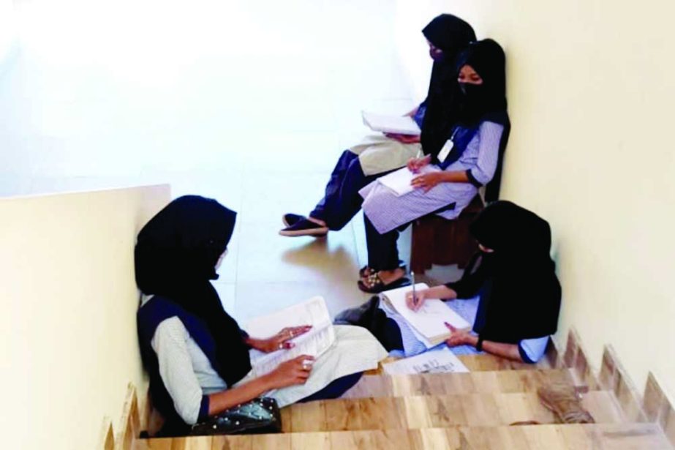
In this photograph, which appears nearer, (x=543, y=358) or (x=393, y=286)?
(x=543, y=358)

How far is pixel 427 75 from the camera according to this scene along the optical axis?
5387 mm

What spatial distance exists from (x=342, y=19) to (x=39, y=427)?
652cm

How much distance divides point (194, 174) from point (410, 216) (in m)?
1.53

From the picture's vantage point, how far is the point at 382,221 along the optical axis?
3.90 meters

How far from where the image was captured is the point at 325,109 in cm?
582

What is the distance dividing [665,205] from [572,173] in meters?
0.74

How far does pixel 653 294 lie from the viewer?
2.36 metres

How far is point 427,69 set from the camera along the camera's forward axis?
5.39 m

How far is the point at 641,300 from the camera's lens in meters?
2.44

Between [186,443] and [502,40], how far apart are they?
7.97 ft

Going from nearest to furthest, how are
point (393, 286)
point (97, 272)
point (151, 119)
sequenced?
point (97, 272) → point (393, 286) → point (151, 119)

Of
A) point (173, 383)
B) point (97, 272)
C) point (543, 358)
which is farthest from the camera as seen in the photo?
point (543, 358)

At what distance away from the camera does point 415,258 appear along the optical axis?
160 inches

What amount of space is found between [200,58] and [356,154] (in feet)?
8.95

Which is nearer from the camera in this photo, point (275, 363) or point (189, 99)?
point (275, 363)

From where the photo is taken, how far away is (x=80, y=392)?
1.90 m

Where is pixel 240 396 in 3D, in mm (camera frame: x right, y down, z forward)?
(-291, 515, 2602)

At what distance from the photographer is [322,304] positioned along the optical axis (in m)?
3.19

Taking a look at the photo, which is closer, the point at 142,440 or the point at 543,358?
the point at 142,440

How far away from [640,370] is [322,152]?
3.03m

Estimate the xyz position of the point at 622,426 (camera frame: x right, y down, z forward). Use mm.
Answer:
(773, 545, 2355)

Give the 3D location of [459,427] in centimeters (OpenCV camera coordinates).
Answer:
(33, 55, 237)
